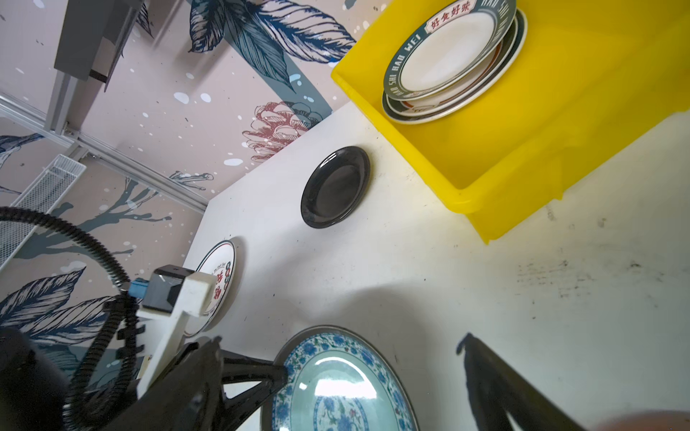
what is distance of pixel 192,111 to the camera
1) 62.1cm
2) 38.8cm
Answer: 1)
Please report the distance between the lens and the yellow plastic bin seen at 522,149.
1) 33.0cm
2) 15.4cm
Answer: 2)
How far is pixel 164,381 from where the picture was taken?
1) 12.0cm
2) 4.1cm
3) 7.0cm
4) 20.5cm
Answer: 3)
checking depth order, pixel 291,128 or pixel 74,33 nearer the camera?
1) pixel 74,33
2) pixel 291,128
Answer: 1)
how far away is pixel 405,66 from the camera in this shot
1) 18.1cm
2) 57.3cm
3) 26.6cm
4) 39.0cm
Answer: 4)
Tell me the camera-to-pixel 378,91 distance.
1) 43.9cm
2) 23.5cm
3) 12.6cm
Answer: 1)
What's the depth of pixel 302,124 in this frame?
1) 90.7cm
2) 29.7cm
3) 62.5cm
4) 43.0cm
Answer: 3)
